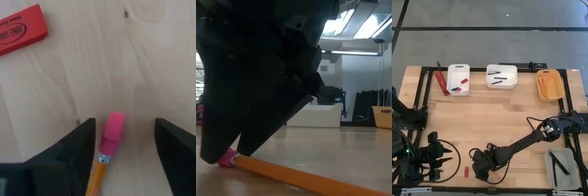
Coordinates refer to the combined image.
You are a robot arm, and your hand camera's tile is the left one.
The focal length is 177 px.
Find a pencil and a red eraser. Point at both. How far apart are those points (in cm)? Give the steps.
Pencil: pixel (106, 147), depth ≈ 10.5 cm
Red eraser: pixel (13, 39), depth ≈ 11.2 cm
Difference in the image plane ≈ 8.9 cm
Depth difference = 11.2 - 10.5 = 0.7 cm
Distance = sqrt(difference in the image plane^2 + depth difference^2) = sqrt(8.9^2 + 0.7^2) = 8.9 cm
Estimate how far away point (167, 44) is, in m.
0.10
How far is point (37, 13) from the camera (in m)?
0.11
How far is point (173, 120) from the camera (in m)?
0.10
